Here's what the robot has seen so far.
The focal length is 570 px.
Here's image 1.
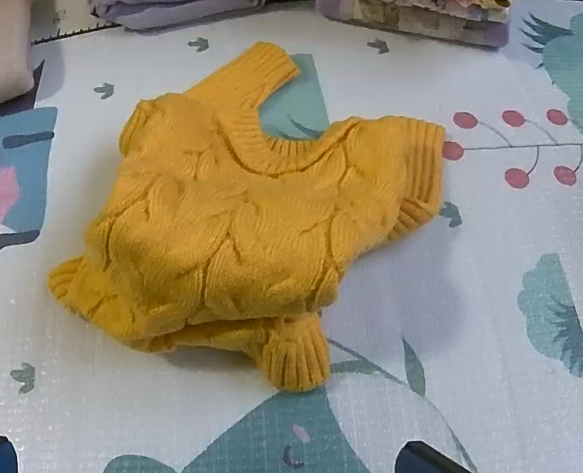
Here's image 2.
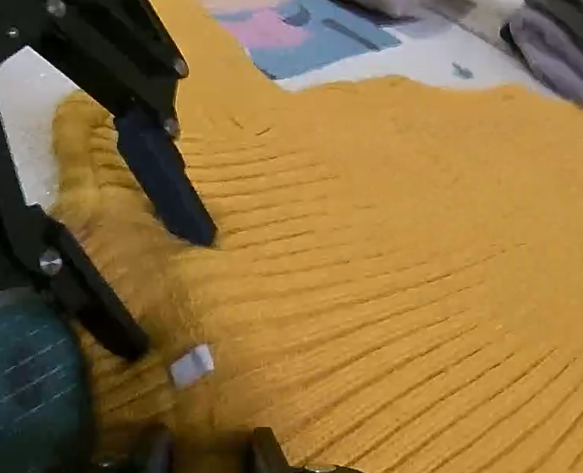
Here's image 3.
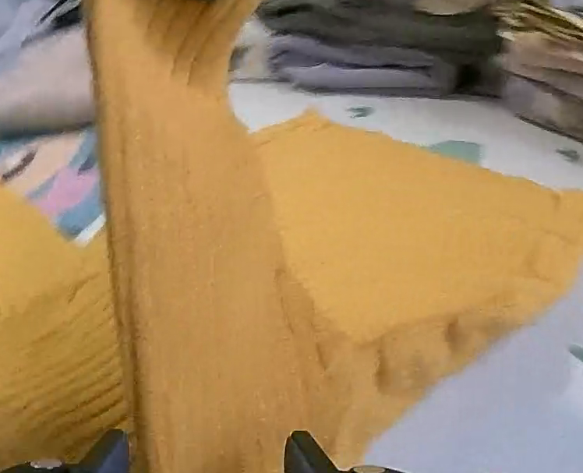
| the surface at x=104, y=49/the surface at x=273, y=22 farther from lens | surface at x=273, y=22 |
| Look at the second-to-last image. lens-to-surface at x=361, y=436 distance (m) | 0.180 |
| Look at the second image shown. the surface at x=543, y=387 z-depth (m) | 0.216 |
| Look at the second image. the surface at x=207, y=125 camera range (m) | 0.288 |
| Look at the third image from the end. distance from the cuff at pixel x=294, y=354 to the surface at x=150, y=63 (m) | 0.384 |
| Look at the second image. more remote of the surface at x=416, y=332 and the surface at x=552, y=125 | surface at x=552, y=125 |
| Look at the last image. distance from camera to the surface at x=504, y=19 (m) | 0.421 |
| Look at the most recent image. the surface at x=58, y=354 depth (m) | 0.292 |
